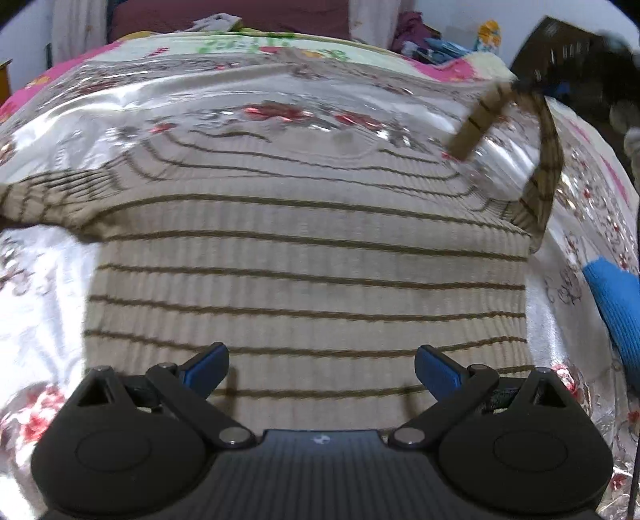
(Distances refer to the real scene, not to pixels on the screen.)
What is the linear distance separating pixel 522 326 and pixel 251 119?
1.310 ft

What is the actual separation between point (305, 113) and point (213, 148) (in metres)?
0.18

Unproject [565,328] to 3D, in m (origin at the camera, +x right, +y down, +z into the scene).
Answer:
(0.263, 0.054, 0.239)

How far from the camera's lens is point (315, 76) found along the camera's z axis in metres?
0.54

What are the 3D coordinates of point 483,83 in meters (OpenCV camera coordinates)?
(0.526, -0.631, 0.707)

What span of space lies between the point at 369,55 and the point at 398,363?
989 mm

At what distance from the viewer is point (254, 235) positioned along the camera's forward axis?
0.20m

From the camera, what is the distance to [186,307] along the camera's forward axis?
17.9 cm

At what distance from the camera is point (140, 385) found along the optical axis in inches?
3.18

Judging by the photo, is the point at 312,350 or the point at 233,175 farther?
the point at 233,175

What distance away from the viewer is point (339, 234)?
0.689ft

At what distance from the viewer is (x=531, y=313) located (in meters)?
0.24

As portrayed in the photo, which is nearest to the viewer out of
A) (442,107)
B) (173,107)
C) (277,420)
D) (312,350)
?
(277,420)

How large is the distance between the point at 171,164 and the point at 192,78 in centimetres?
27.5

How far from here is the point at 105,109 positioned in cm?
31.0

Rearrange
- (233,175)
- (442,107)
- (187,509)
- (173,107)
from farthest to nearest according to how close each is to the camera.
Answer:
(442,107), (173,107), (233,175), (187,509)

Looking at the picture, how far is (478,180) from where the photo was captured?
1.225ft

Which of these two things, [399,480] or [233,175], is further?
[233,175]

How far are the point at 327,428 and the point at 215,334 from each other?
88 mm

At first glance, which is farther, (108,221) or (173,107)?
(173,107)

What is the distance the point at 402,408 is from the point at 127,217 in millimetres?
235

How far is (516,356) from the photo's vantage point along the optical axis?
20.1 centimetres

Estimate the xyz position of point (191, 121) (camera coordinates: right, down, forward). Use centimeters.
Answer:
(-17.2, -20.7, 32.8)
